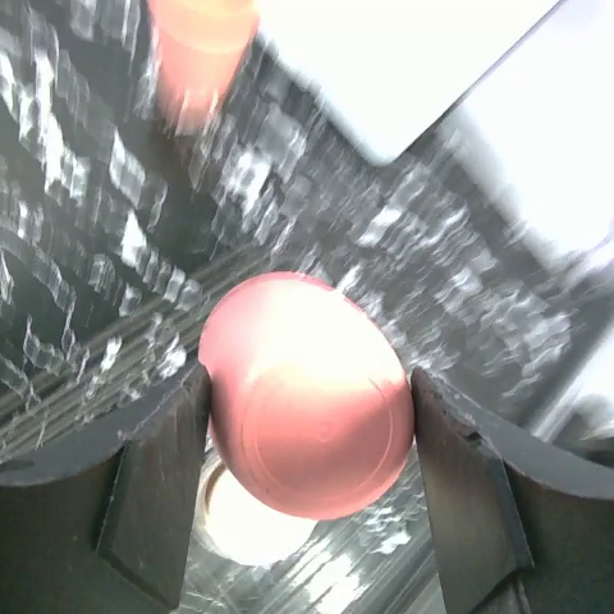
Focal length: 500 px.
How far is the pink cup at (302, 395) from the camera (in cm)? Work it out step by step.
True size ≈ 5.4 cm
Edges: (212, 411), (406, 378)
Size in the image = √((406 − 212)² + (411 − 378)²) = 197 px
Distance = focal length × true size ÷ size in the image = 500 × 5.4 ÷ 197 = 13.7 cm
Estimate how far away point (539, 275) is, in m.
0.611
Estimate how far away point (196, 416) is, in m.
0.125
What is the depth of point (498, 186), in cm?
63.2
